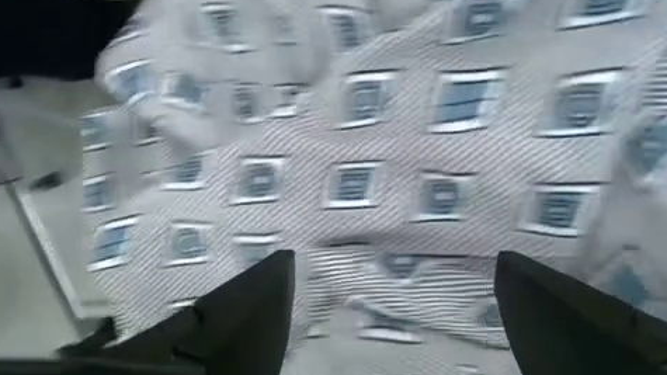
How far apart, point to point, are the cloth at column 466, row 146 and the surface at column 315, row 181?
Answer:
47 mm.
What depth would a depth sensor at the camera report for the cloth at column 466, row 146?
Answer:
121 mm.
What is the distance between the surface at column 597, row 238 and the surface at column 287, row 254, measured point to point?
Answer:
80 mm.
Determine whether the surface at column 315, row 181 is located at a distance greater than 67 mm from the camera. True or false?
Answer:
True.
